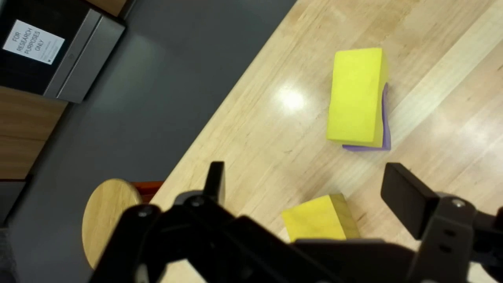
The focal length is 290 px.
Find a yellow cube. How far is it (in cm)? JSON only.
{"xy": [314, 220], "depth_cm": 26.2}
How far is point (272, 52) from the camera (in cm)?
37.4
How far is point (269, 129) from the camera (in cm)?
36.0
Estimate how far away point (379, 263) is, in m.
0.085
